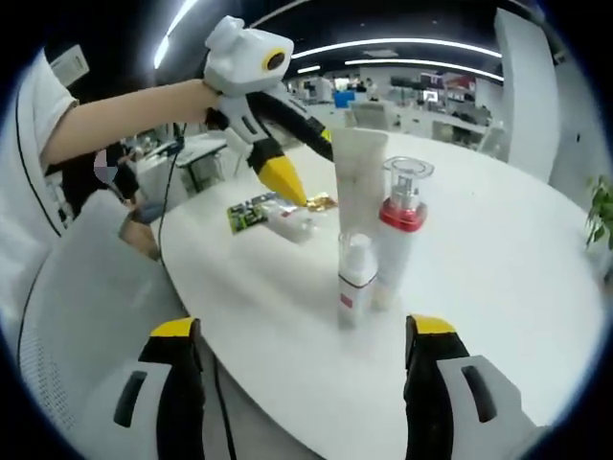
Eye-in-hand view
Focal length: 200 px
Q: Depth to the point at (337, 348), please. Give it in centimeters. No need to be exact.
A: 19 centimeters
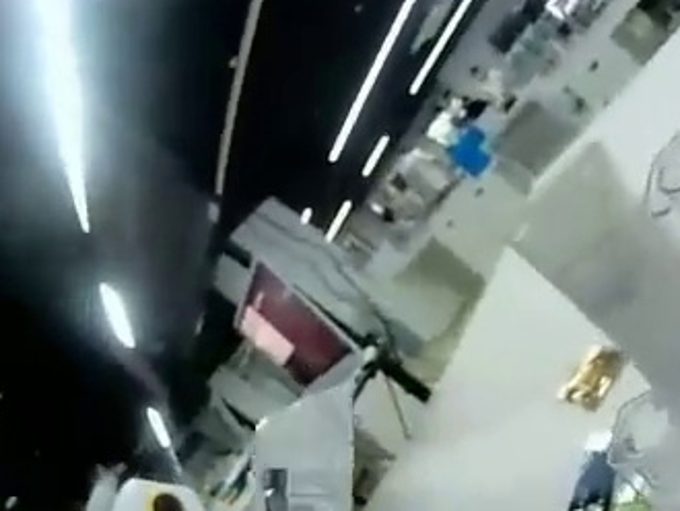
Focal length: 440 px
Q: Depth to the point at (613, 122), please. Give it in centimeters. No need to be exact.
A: 78 centimeters
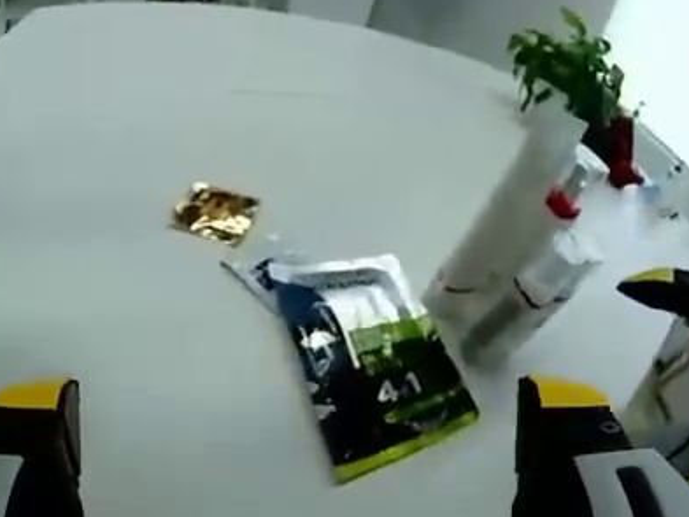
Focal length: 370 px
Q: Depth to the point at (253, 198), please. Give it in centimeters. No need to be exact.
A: 33 centimeters
